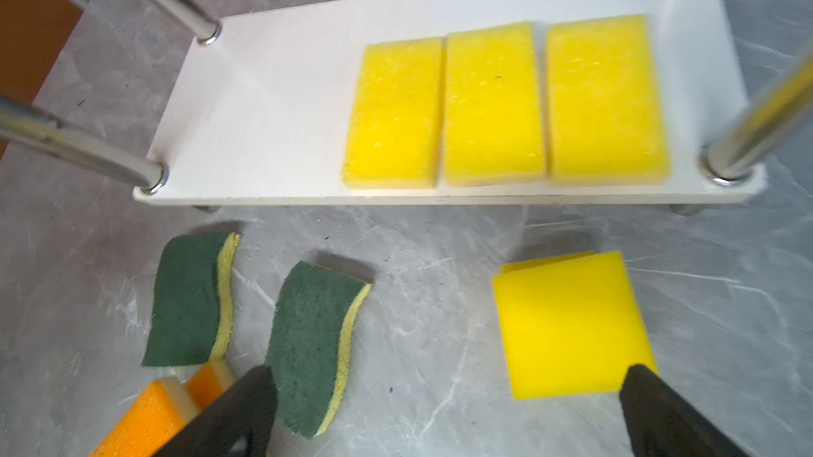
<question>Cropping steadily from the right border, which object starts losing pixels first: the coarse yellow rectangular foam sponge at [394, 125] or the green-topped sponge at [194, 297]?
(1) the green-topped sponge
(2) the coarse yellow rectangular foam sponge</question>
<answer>2</answer>
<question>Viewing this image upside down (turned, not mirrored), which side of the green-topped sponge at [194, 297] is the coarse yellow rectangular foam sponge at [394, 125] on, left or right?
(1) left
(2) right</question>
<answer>1</answer>
